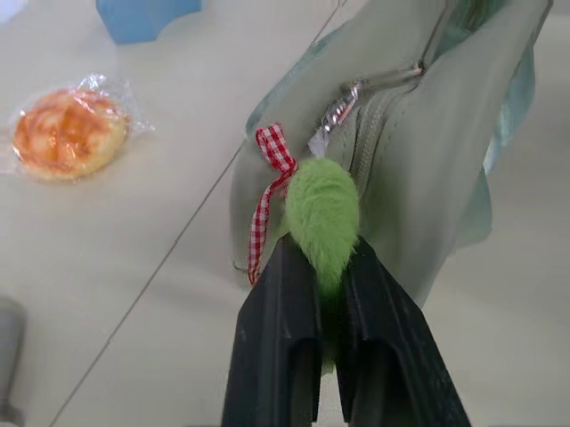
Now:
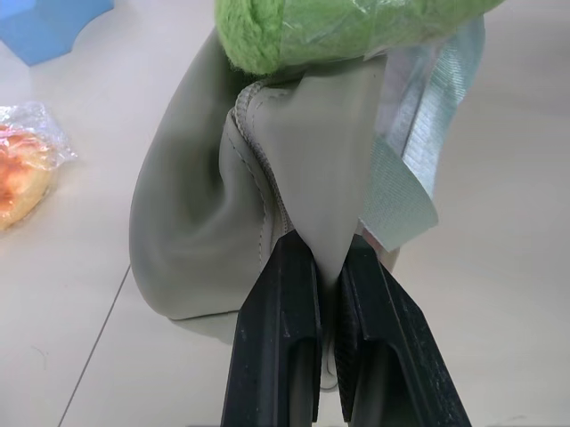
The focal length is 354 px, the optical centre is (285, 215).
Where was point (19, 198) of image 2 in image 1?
[95, 155]
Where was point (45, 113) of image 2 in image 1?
[127, 87]
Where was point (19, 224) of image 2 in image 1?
[88, 178]
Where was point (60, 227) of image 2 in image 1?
[125, 187]
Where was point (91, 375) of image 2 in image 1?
[137, 320]
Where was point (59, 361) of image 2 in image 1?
[109, 302]
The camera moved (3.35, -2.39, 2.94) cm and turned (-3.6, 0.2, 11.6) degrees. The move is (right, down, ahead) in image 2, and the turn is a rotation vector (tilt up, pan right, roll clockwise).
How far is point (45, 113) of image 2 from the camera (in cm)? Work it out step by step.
Match in image 1: (127, 87)
Lens distortion: small
Corrected for the turn = (127, 87) rotated by (3.6, -0.2, -11.6) degrees = (97, 97)
Disparity in x = 97 - 45 = 52 px
Pixels from centre = 97 - 285 = -188 px
Depth = (focal length × move right - pixels from centre × move ahead) / disparity = (354 × 3.35 - (-188) × 2.94) / 52 = (1185.9 - (-552.72)) / 52 = 1738.62 / 52 = 33.4 cm
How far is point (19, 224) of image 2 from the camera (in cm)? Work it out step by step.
Match in image 1: (88, 178)
Lens distortion: small
Corrected for the turn = (88, 178) rotated by (3.6, -0.2, -11.6) degrees = (80, 196)
Disparity in x = 80 - 19 = 61 px
Pixels from centre = 80 - 285 = -205 px
Depth = (focal length × move right - pixels from centre × move ahead) / disparity = (354 × 3.35 - (-205) × 2.94) / 61 = (1185.9 - (-602.7)) / 61 = 1788.6 / 61 = 29.3 cm
